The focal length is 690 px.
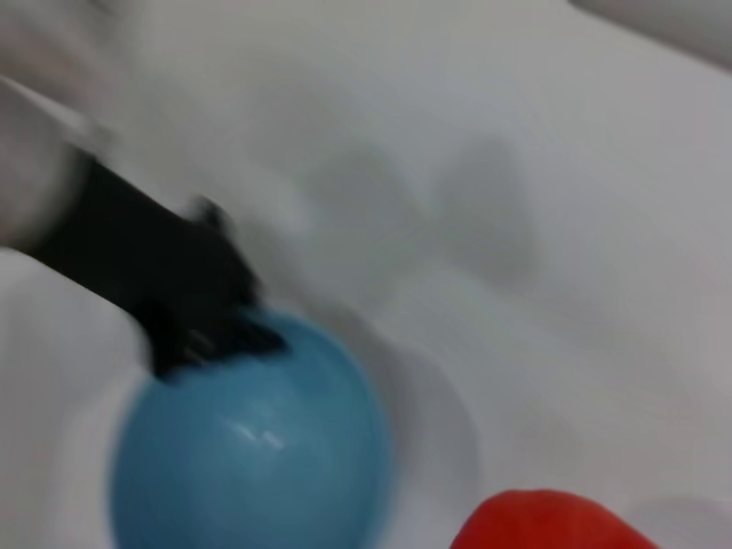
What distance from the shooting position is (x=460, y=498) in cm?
34.1

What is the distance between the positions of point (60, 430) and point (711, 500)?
1.199ft

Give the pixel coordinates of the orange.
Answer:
[550, 522]

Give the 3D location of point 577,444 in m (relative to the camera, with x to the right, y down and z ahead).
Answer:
(0.098, 0.081, 0.335)

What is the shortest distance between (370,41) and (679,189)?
0.232 m

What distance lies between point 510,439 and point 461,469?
0.094ft

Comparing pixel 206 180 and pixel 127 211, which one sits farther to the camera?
pixel 206 180

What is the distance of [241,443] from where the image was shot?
0.385m

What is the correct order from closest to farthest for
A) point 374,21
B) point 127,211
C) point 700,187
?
1. point 127,211
2. point 700,187
3. point 374,21

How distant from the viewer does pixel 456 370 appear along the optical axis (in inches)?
14.47

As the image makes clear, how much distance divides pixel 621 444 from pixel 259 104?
0.326m

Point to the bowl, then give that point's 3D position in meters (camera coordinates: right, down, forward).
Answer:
(252, 459), at (-0.066, 0.100, 0.380)

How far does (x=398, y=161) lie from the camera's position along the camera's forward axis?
434mm

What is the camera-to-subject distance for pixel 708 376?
32.9 centimetres

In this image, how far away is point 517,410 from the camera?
0.349 metres

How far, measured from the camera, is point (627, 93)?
0.405m

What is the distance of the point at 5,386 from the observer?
463 mm

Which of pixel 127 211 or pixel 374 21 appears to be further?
pixel 374 21

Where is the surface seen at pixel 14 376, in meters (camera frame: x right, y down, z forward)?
(-0.238, 0.067, 0.463)
